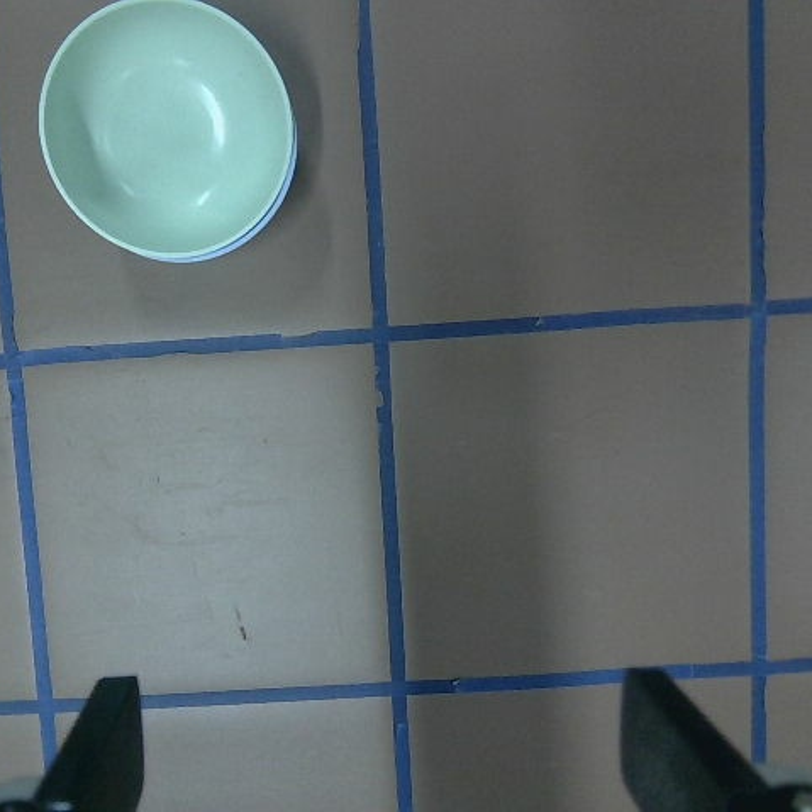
forward distance from the fingertips along the gripper's pointing direction to the green bowl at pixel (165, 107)	34.7 cm
the green bowl offset left or right of the fingertips	10.7 cm left
up/down move to align with the green bowl (tool frame)	20.4 cm up
